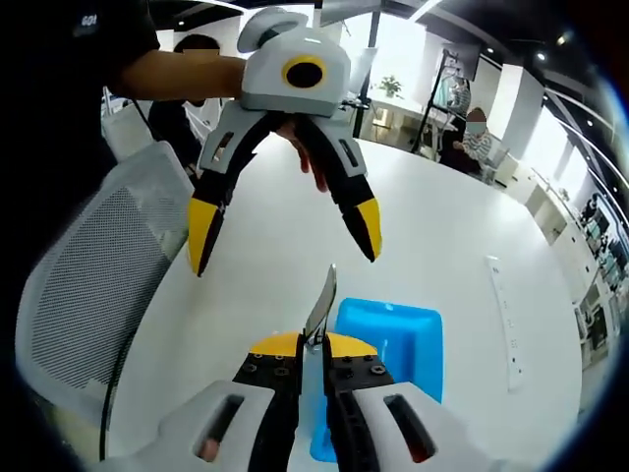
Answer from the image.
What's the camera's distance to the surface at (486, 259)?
About 0.339 m
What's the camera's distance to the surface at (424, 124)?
About 1.462 m
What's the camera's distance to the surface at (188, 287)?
About 0.240 m
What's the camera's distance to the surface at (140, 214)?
About 0.232 m
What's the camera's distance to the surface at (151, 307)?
About 0.208 m
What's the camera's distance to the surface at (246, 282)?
About 0.260 m
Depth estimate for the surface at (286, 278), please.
About 0.272 m
